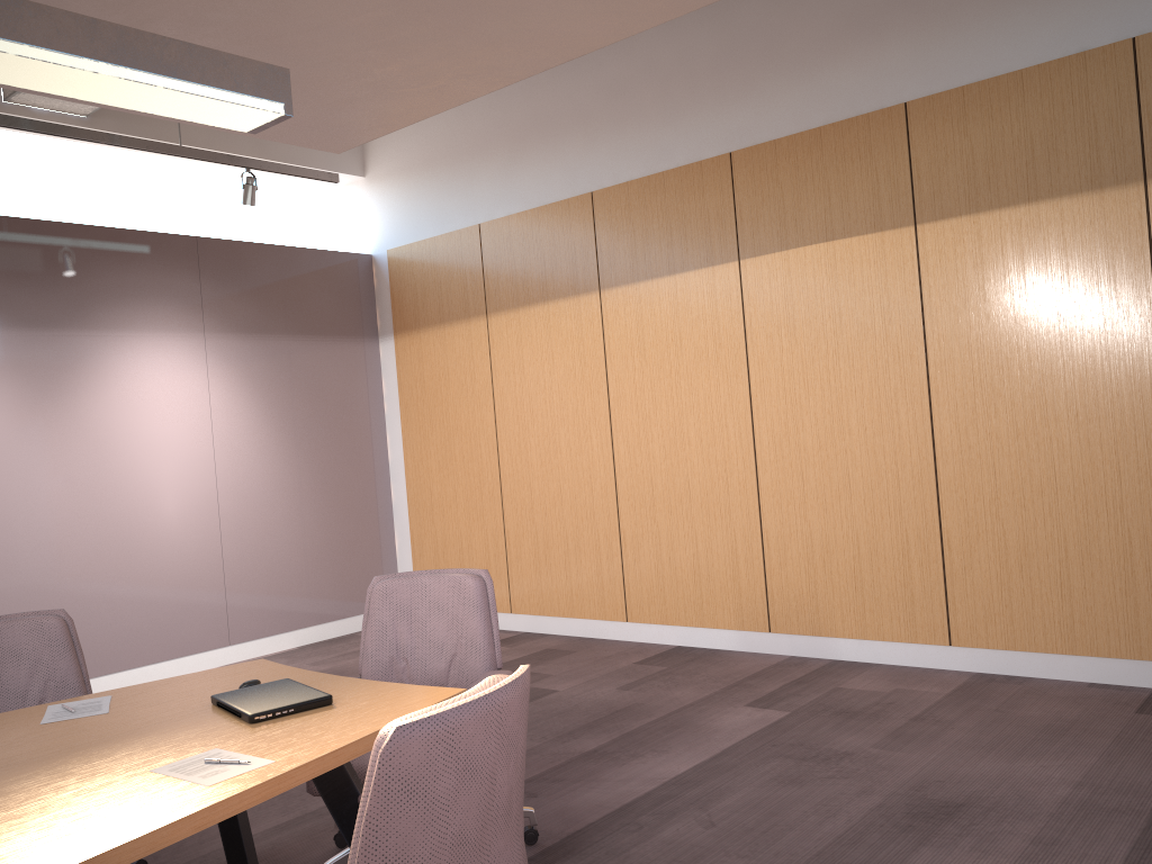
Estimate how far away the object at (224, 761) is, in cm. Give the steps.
Edge pixels: (204, 760), (250, 762)
Actual span ≈ 10.3 cm
Apparent span = sqrt((250 - 204)^2 + (762 - 760)^2) = 46 px
Focal length ≈ 1000 px
Distance = focal length * actual span / apparent span = 1000 * 10.3 / 46 = 223.9 cm
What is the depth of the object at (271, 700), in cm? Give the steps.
Edge pixels: (211, 697), (332, 700)
Actual span ≈ 33.1 cm
Apparent span = sqrt((332 - 211)^2 + (700 - 697)^2) = 121 px
Distance = focal length * actual span / apparent span = 1000 * 33.1 / 121 = 273.6 cm
